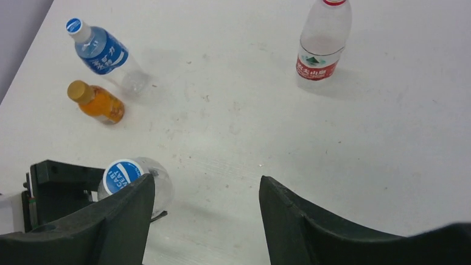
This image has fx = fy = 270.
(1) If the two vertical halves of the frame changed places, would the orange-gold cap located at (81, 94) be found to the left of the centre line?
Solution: no
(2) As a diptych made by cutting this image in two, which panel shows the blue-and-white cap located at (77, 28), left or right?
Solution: left
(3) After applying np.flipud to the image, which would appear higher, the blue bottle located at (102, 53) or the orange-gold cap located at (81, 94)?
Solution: the orange-gold cap
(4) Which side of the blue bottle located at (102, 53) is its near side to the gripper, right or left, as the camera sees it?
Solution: right
